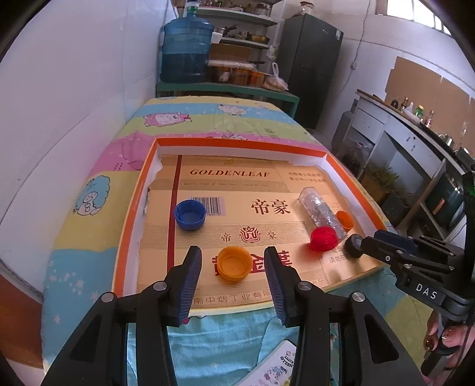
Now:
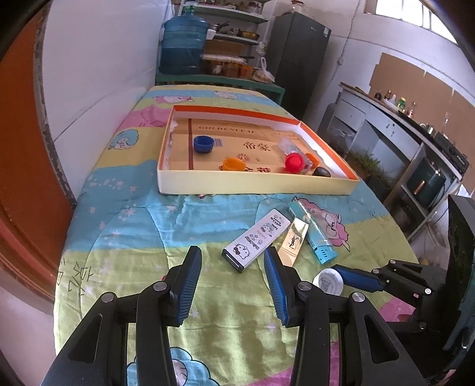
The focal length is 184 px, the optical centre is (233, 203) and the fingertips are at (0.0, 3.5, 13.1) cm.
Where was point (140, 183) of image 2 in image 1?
[101, 288]
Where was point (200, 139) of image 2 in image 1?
[185, 208]
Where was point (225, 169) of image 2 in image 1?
[221, 272]
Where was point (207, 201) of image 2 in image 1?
[193, 329]
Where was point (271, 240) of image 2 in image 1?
out of view
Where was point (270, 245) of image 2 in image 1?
out of view
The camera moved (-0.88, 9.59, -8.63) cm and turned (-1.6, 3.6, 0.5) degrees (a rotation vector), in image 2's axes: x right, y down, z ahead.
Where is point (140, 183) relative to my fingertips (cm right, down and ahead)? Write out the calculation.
Match in image 1: (101, 288)
Lens distortion: too large to triangulate
Depth ~ 19.8 cm
Right of the camera ~ -11.1 cm
Down from the camera ~ -2.4 cm
Offset = (right, down, depth) - fingertips = (-11.1, -2.4, 19.8) - (0.0, 3.5, 13.1) = (-11.1, -5.9, 6.7) cm
Between the fingers? no
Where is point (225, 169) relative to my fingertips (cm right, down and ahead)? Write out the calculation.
Match in image 1: (221, 272)
Lens distortion: small
Corrected for the turn = (221, 272) rotated by (1.6, -3.6, -0.5) degrees = (210, 267)
Shift in y = 267 - 169 = 98 px
Pixels from centre = 267 - 203 = 64 px
Depth = (focal length * move down - pixels from centre * move ahead) / shift = (184 * 9.59 - 64 * (-8.63)) / 98 = (1764.56 - (-552.32)) / 98 = 2316.88 / 98 = 23.6 cm
Right of the camera ~ -1.1 cm
Down from the camera ~ -4.5 cm
Offset = (right, down, depth) - fingertips = (-1.1, -4.5, 23.6) - (0.0, 3.5, 13.1) = (-1.1, -8.0, 10.5) cm
Between the fingers? no
